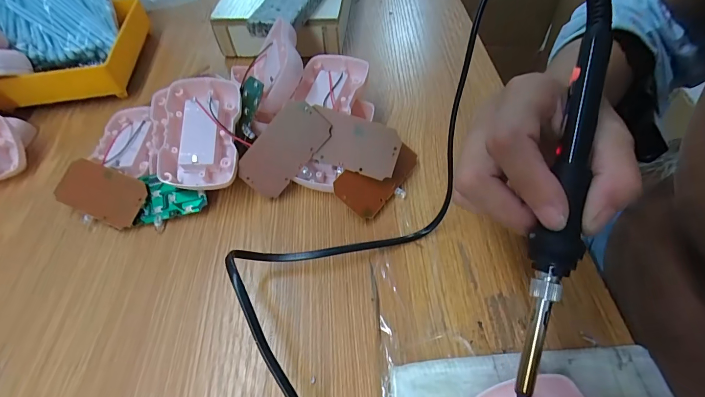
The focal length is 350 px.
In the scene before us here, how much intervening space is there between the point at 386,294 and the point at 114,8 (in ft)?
1.417

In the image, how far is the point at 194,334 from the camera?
0.215 m

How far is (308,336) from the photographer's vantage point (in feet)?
0.688

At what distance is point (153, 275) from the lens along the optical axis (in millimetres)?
241

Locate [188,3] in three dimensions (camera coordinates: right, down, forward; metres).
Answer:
(-0.198, -0.235, 0.422)

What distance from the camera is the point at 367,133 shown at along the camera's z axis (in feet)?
0.832

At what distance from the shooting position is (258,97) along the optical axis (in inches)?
10.47

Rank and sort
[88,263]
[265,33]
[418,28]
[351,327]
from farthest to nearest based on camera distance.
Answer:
[418,28] → [265,33] → [88,263] → [351,327]

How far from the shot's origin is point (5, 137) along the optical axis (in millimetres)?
300

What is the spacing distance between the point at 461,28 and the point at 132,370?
43.3 centimetres

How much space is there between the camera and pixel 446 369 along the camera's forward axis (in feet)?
0.622

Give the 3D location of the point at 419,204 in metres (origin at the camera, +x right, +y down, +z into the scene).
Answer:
(0.050, 0.005, 0.261)

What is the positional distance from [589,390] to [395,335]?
0.100 m

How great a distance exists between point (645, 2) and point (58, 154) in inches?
20.07

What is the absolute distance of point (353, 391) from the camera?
0.626ft

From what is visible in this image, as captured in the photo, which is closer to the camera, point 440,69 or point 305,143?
point 305,143

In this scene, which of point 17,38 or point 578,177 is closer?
point 578,177

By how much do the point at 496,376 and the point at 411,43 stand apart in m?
0.337

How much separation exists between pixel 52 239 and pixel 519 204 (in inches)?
12.69

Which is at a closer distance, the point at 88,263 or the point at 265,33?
the point at 88,263

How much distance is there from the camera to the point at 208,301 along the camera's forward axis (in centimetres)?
22.7

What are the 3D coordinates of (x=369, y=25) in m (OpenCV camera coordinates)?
(0.020, -0.204, 0.412)

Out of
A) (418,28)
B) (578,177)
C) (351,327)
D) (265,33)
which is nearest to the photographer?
(578,177)
